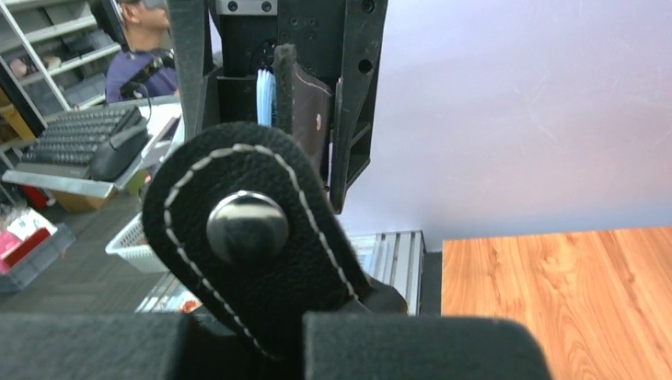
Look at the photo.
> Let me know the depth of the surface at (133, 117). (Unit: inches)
Roughly 23.7 inches from the viewpoint.
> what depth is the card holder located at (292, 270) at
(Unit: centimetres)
The card holder located at (292, 270) sits about 6.5 centimetres away.
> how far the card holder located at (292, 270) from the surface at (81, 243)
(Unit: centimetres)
roughly 380.5 centimetres
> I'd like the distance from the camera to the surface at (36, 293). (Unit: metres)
I'd estimate 2.673 metres.
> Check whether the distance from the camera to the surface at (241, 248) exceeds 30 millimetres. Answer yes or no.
yes
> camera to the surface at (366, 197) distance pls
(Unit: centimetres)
Looks like 77.9 centimetres.
